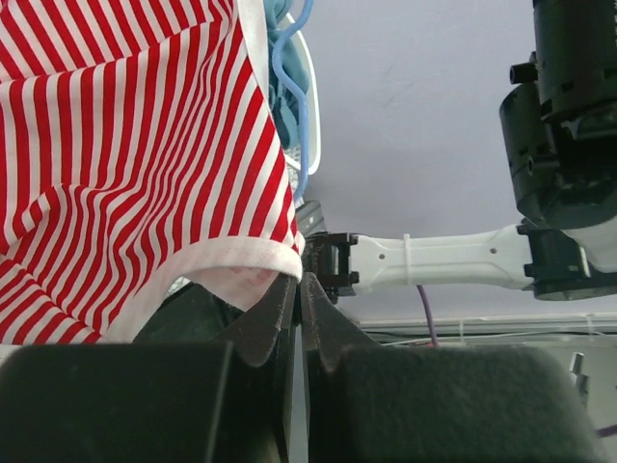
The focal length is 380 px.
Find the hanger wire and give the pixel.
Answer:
(302,106)

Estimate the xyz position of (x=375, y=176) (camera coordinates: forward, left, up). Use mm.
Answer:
(719, -142, 112)

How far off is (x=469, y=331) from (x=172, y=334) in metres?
0.569

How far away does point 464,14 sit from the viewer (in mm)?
590

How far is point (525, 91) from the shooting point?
8.16 inches

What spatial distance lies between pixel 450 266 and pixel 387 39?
0.429 m

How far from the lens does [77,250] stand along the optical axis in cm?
22.6

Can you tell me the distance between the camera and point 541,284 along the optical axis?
0.386 m

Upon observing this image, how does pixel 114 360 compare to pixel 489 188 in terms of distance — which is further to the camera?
pixel 489 188

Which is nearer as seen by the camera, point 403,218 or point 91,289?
point 91,289

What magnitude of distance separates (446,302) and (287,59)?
1.736ft

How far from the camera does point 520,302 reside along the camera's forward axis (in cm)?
69.2

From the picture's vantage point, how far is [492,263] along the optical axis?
15.84 inches

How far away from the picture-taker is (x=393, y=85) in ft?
2.151

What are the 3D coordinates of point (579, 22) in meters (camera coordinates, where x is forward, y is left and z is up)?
(0.136, -0.102, 0.077)

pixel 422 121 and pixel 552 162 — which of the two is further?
pixel 422 121

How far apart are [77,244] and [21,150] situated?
6.3 cm

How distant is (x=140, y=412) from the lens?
30 millimetres
